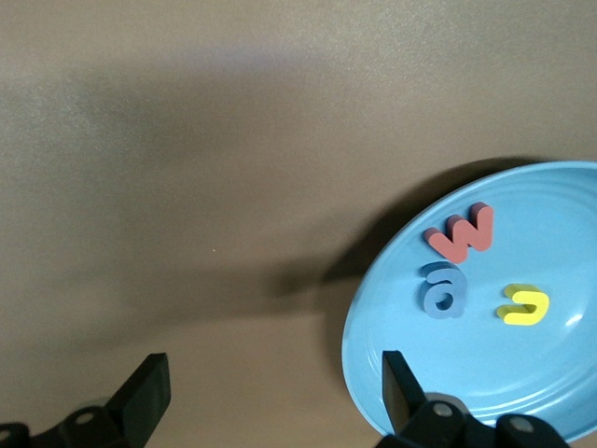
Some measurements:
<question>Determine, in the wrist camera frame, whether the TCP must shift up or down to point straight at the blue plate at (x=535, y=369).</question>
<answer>down</answer>
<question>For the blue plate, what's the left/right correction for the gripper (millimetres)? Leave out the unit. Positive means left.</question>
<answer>-164</answer>
